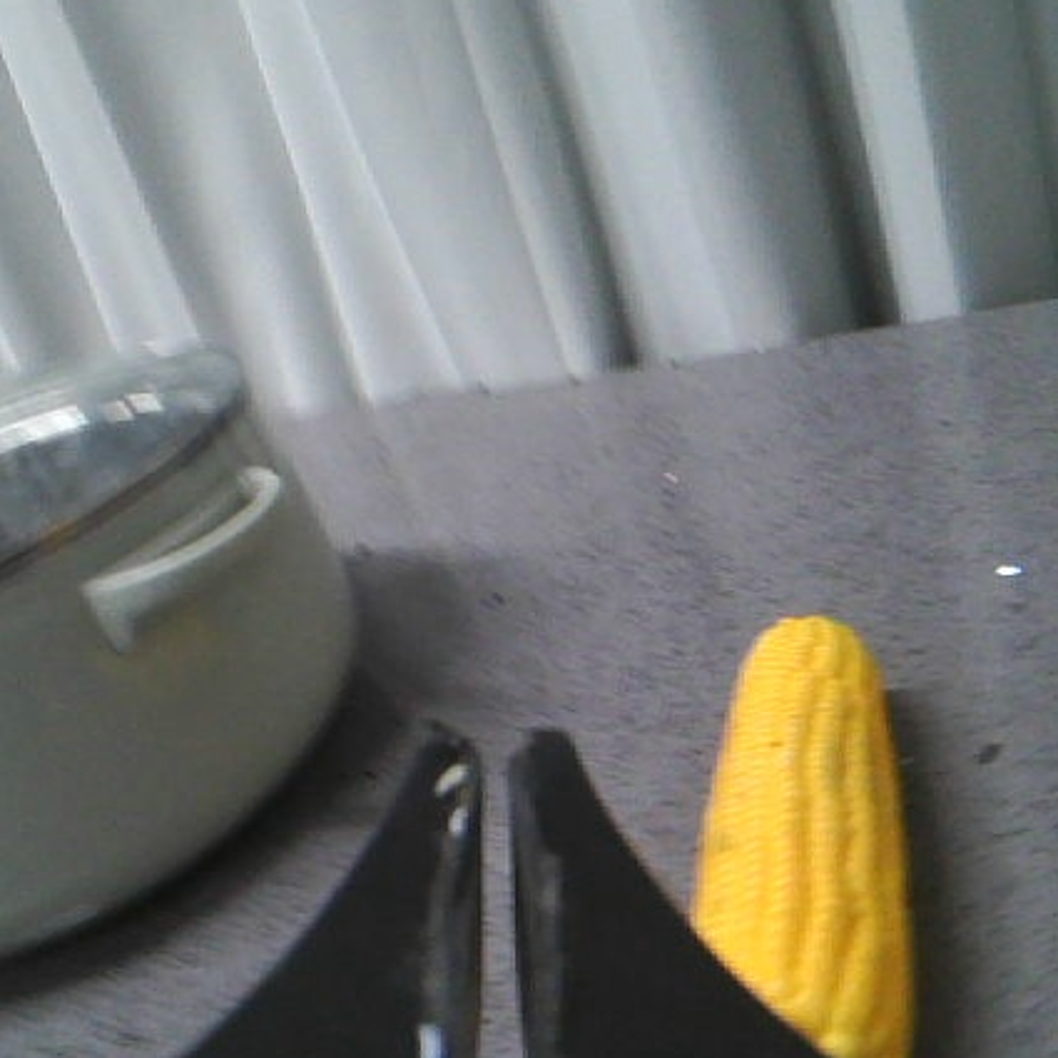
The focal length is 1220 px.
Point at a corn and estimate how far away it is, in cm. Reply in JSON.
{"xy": [800, 904], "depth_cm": 26.7}
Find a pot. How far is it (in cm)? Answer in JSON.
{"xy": [23, 636], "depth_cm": 35.4}
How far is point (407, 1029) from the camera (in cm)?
6.6
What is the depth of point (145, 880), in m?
0.393
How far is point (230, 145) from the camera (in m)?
0.762
